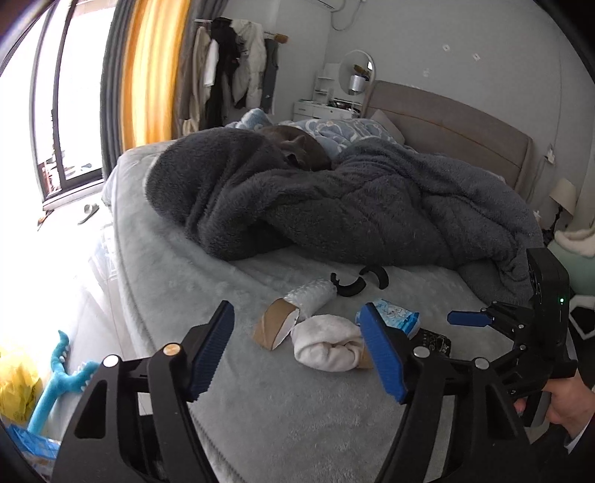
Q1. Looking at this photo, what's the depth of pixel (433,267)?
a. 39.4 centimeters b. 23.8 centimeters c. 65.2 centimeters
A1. a

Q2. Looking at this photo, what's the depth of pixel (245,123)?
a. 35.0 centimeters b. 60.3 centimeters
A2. b

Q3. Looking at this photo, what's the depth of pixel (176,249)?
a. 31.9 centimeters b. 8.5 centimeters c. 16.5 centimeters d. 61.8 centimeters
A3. a

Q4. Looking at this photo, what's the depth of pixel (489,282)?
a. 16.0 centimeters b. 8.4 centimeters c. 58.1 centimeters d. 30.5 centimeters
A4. d

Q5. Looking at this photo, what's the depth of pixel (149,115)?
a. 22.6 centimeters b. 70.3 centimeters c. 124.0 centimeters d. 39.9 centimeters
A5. c

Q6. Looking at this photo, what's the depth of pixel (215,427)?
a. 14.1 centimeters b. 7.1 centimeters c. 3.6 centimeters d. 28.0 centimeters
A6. a

